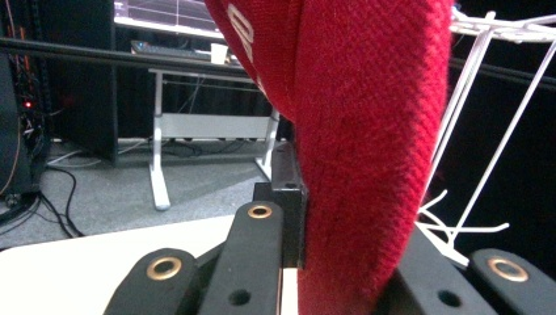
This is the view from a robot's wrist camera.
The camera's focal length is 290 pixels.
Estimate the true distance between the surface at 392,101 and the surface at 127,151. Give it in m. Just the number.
2.124
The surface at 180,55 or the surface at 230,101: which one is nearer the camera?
surface at 180,55
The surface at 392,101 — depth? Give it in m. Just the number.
0.052
